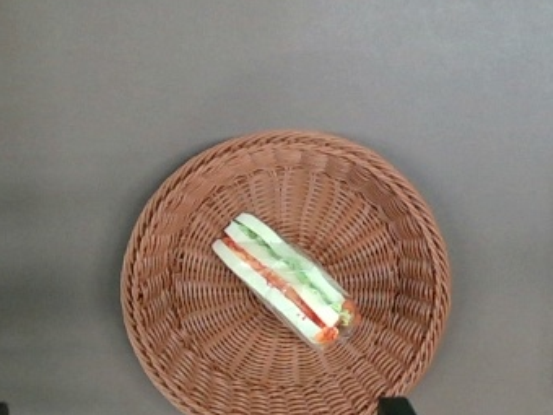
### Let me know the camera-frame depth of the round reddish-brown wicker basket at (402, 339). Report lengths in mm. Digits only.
596

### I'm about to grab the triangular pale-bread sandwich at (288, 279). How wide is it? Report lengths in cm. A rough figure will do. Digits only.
5

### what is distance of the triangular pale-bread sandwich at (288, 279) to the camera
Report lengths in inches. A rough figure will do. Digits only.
20

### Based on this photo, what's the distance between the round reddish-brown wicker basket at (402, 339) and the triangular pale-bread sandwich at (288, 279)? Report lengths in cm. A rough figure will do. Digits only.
15

